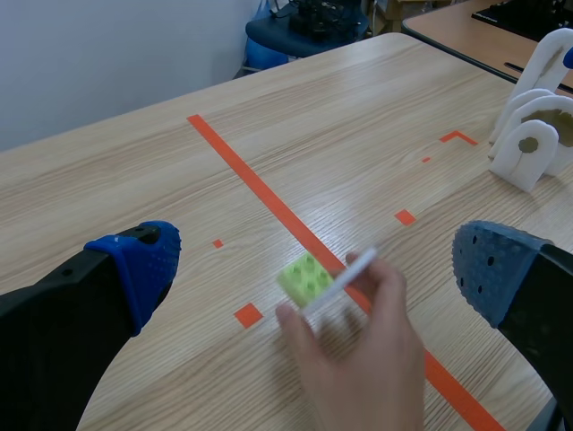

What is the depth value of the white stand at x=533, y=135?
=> About 41.3 cm from the camera.
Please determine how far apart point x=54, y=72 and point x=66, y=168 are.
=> 82.4 cm
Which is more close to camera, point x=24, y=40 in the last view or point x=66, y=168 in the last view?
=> Point x=66, y=168 in the last view is closest.
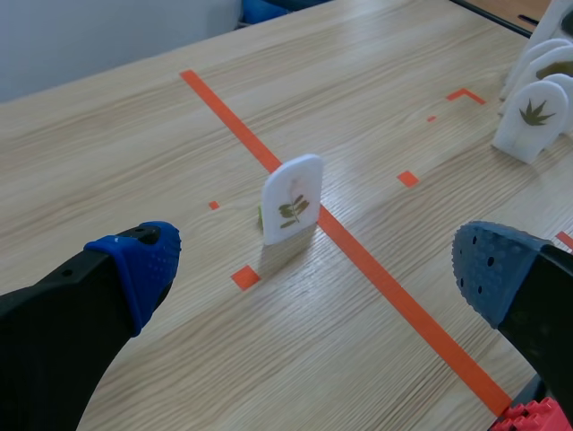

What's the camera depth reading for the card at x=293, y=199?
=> Maybe 30.5 cm.
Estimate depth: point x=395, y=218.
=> Looks like 36.7 cm.
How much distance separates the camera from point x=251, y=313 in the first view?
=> 33.0 cm from the camera.
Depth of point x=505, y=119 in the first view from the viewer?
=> It's roughly 49.2 cm from the lens.
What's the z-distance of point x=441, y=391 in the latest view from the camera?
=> Its depth is about 27.4 cm.
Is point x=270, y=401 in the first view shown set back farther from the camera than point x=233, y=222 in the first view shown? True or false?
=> false
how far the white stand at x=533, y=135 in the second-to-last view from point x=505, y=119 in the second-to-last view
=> I get 9.0 cm.
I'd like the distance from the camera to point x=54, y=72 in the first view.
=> Looks like 104.7 cm.
